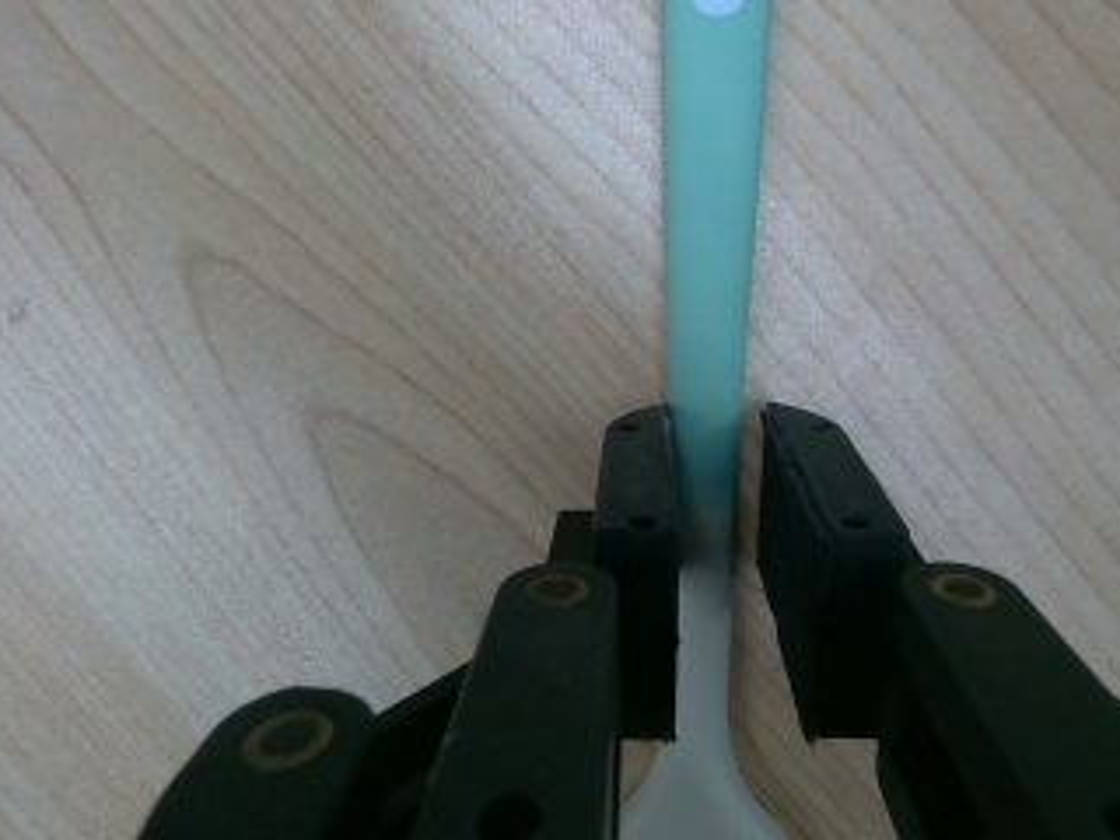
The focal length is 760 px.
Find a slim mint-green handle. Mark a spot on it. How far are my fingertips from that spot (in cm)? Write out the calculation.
Where the fingertips would meet: pixel (713, 463), depth ≈ 11.2 cm
Slim mint-green handle: pixel (719, 36), depth ≈ 9.4 cm
Ahead = object depth - fingertip depth = 9.4 - 11.2 = -1.8 cm
Right of the fingertips ≈ -0.1 cm
Down from the fingertips ≈ -5.4 cm
Total distance = √(ahead² + right² + down²) = √((-1.8)² + (-0.1)² + (-5.4)²) = 5.7 cm
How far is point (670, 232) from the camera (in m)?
0.107
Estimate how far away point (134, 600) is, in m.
0.116
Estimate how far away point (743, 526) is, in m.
0.101
